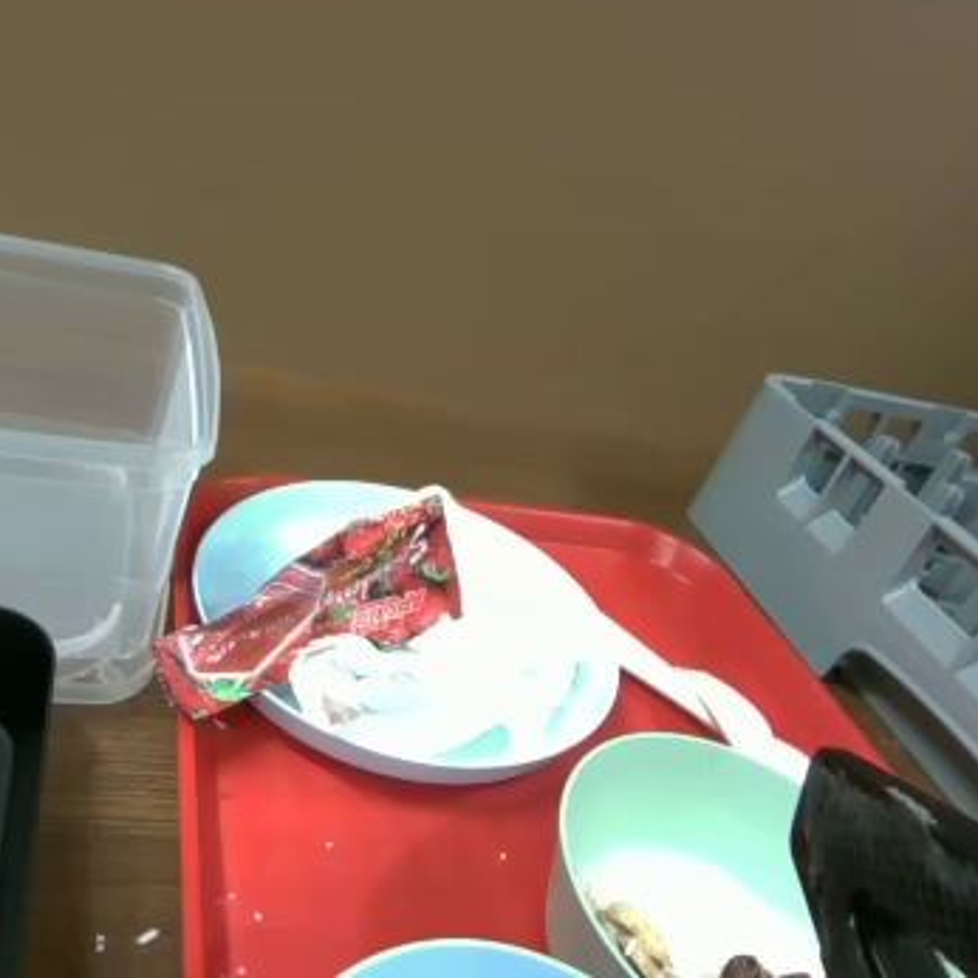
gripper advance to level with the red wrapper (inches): 9
